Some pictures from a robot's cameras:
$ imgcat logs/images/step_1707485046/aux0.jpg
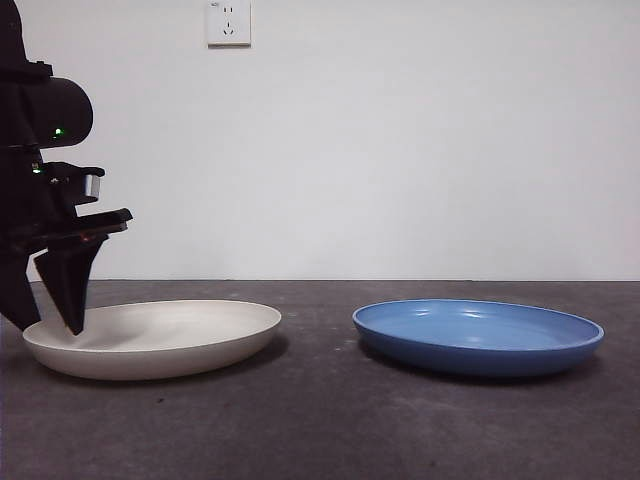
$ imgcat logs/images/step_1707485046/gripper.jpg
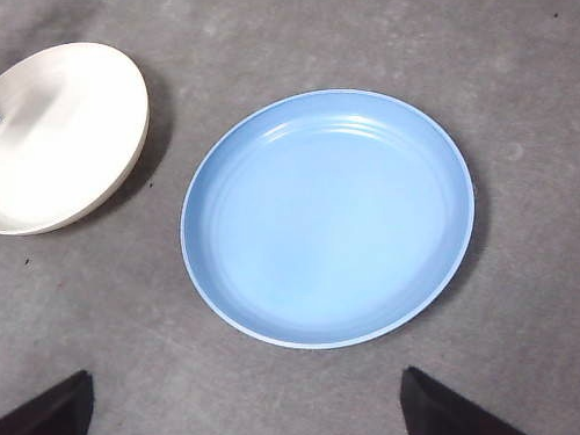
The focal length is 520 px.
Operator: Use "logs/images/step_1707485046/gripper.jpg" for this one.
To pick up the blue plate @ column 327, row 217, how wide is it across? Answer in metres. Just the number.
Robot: 0.199
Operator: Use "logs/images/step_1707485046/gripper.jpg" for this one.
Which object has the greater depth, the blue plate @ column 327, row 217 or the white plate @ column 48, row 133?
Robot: white plate
